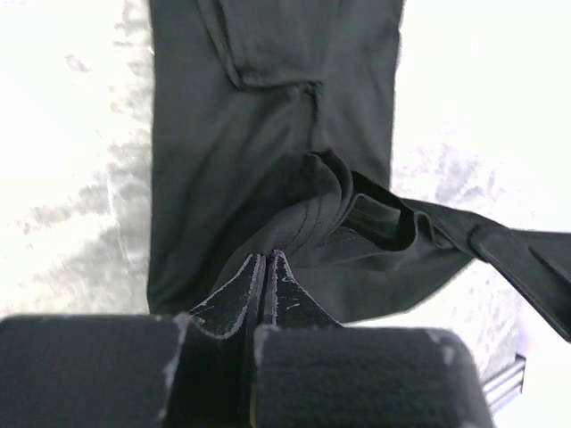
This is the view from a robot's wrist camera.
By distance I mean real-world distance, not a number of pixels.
distance pixel [353, 68] to pixel [174, 152]: 18 centimetres
pixel [211, 81] depth value: 23 centimetres
spatial distance pixel [526, 337] to pixel [283, 410]: 77 centimetres
depth order pixel [283, 410] vs pixel [174, 152] - farther: pixel [174, 152]
